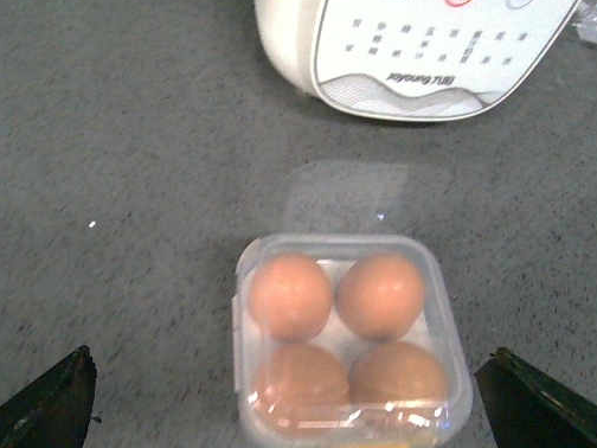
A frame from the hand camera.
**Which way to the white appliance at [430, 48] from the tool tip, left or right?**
Right, I think.

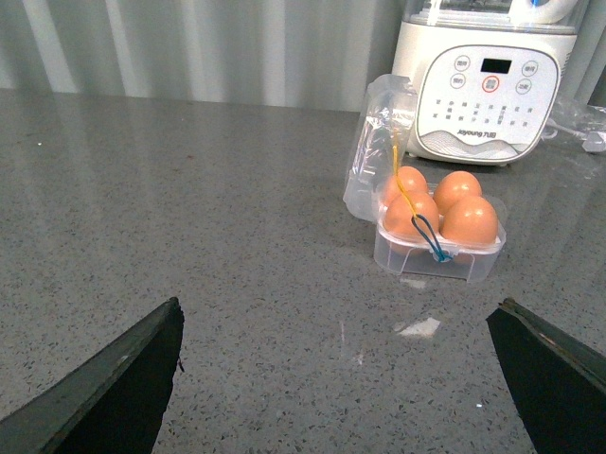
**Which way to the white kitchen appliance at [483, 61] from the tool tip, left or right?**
Right, I think.

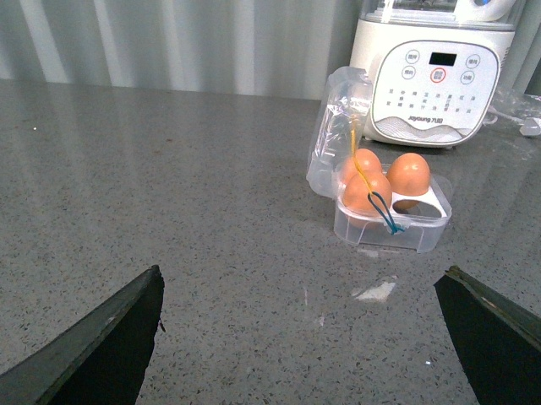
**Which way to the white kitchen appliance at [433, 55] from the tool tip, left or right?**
Right, I think.

